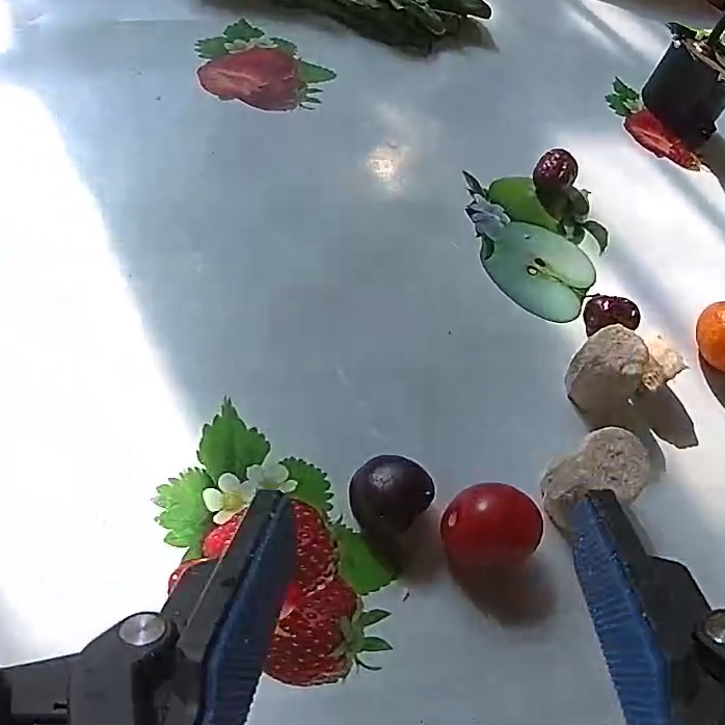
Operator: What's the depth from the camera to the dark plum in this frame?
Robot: ~7.5 inches
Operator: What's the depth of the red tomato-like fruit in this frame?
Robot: ~7.4 inches
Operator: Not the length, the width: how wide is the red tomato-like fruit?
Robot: ~1.3 inches
